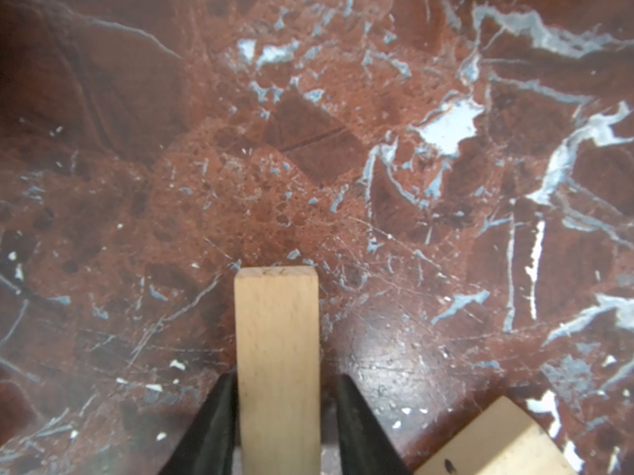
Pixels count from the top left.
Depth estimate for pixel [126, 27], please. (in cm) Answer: Around 8.2 cm.
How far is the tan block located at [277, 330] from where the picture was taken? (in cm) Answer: I'd estimate 8.1 cm.
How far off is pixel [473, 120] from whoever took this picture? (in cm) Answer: Roughly 9.9 cm from the viewpoint.
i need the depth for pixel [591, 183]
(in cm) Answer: 10.6 cm from the camera.
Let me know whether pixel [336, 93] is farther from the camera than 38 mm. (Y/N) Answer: Y.
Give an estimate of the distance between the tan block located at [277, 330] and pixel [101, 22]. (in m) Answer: I'd say 0.106 m.
